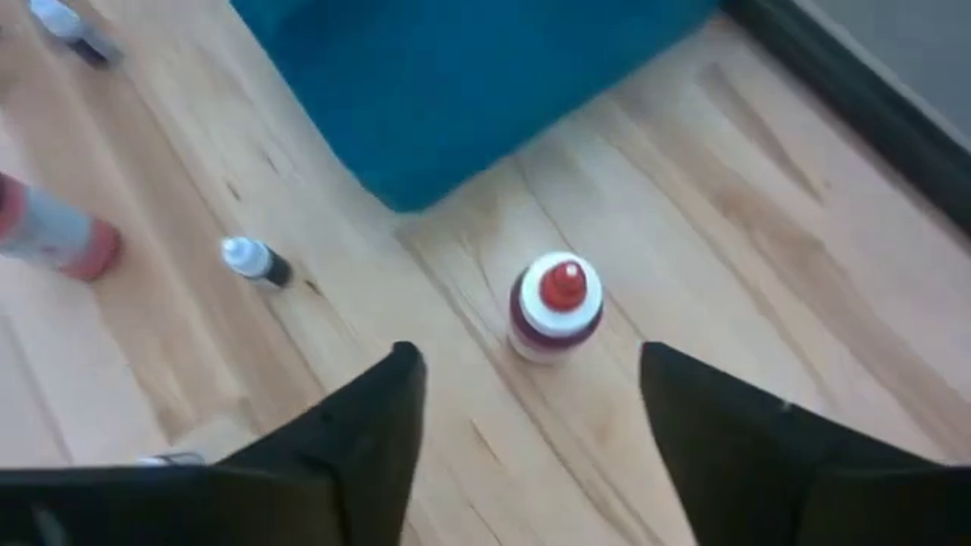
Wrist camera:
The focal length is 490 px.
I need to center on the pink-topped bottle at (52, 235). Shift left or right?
Left.
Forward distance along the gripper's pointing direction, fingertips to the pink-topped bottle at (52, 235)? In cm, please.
13.1 cm.
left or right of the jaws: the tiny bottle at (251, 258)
Left.
